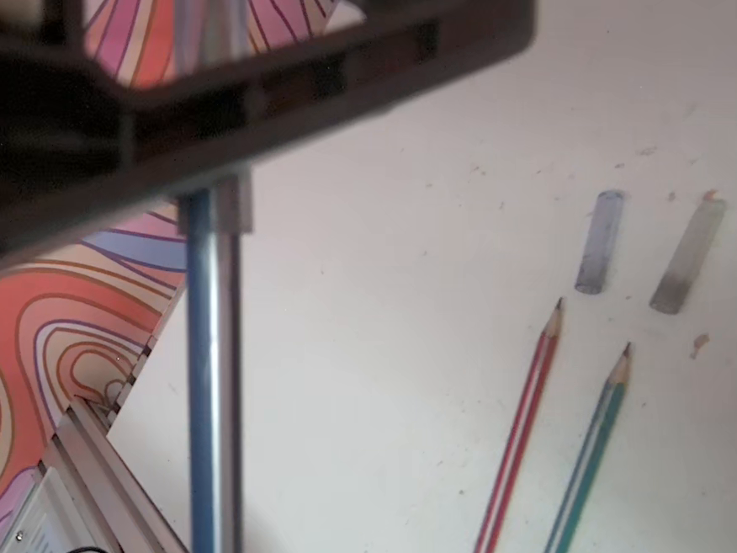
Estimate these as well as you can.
In camera coordinates, the point at <385, 420> has a depth of 13.4 inches.
The point at <544, 481> and the point at <665, 414> are 2.1 inches apart.
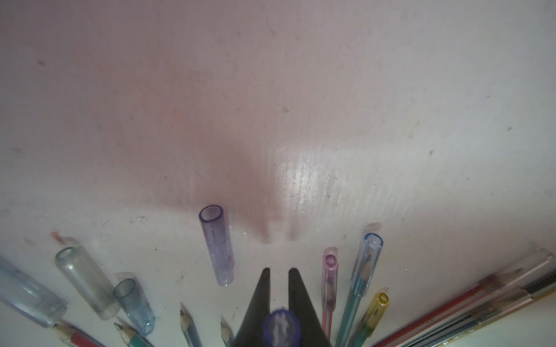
In camera coordinates, the point at <442, 135> has a depth of 3.4 inches.
The point at <483, 236> and the point at <442, 135> are 3.6 inches apart.
